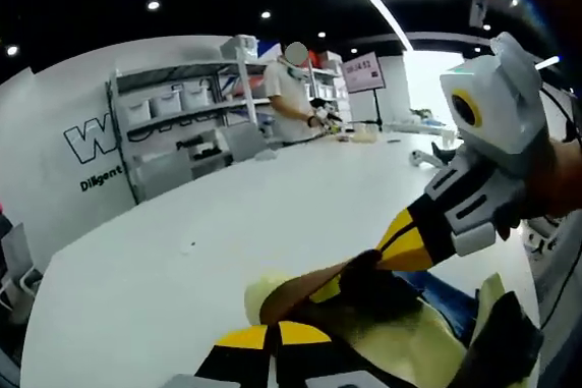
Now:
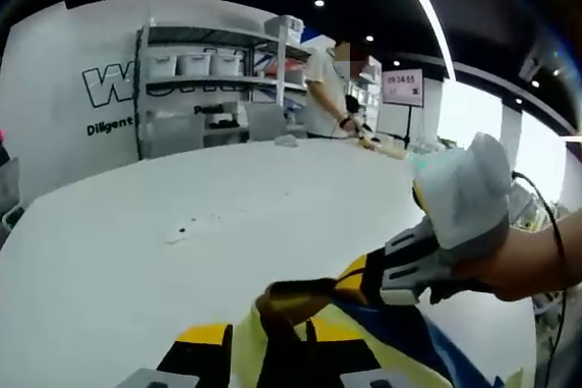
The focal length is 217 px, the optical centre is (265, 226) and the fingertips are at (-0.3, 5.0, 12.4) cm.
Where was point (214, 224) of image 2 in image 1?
[217, 241]
